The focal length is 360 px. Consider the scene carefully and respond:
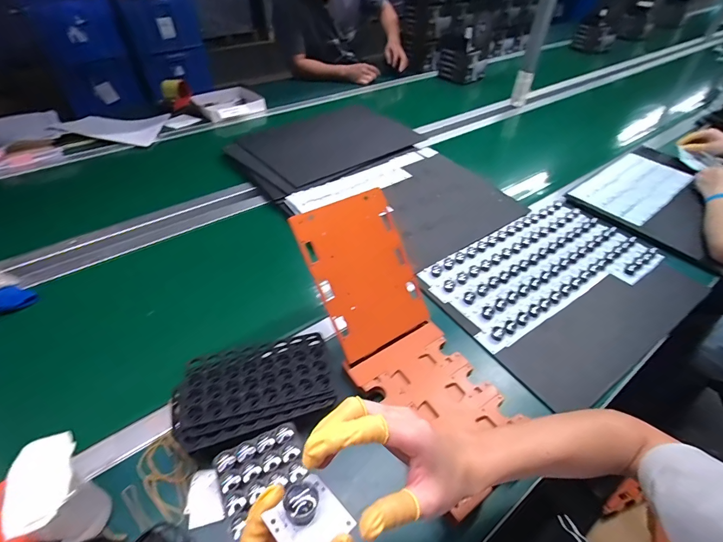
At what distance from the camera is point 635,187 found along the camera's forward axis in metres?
0.92

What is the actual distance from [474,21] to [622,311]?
1293mm

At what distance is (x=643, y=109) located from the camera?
59.31 inches

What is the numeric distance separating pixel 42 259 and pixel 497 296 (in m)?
0.92

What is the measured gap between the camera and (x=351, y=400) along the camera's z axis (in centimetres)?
27.8

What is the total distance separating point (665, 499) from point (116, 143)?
4.560 ft

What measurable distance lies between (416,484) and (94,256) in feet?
2.66

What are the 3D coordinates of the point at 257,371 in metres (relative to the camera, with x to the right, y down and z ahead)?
(-0.145, 0.141, 0.505)

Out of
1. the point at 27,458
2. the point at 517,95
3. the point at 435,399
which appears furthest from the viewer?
the point at 517,95

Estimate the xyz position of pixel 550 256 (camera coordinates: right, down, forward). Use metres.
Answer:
(0.399, -0.031, 0.765)

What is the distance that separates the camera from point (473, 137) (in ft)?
4.92

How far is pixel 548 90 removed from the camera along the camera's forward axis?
1.33 meters

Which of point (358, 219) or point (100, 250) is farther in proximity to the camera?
point (100, 250)

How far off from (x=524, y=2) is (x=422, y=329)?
1641 millimetres

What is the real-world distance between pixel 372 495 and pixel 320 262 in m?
0.32

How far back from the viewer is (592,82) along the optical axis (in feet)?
4.59

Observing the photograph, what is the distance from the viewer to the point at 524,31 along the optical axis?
1.68m

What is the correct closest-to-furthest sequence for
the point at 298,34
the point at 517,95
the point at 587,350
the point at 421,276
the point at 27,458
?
the point at 27,458 → the point at 587,350 → the point at 421,276 → the point at 517,95 → the point at 298,34

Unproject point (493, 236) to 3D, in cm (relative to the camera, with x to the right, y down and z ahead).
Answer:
(29.1, -7.5, 79.7)

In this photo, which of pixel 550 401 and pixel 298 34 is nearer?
pixel 550 401

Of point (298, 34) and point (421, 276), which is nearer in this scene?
point (421, 276)

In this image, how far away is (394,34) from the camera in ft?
4.95

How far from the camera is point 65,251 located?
30.29 inches
